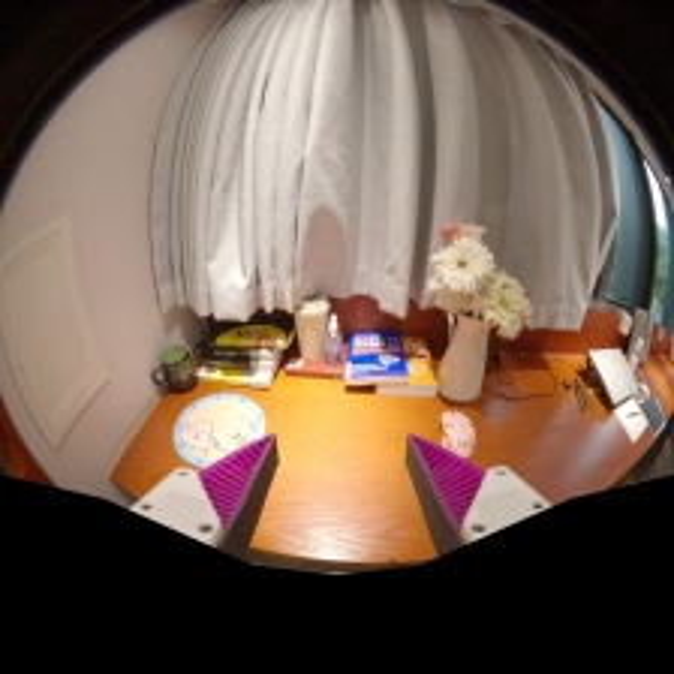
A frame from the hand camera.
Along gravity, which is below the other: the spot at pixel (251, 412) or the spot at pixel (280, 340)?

the spot at pixel (251, 412)

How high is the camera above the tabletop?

~42.6 centimetres

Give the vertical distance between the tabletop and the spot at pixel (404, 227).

~37.0 centimetres

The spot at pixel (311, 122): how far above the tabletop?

~59.3 centimetres

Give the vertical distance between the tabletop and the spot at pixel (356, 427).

~0.0 centimetres

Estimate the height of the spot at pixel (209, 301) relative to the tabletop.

~22.8 centimetres

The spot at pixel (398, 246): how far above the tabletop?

~33.2 centimetres

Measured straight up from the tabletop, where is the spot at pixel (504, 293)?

~28.2 centimetres

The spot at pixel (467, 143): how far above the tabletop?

~58.5 centimetres

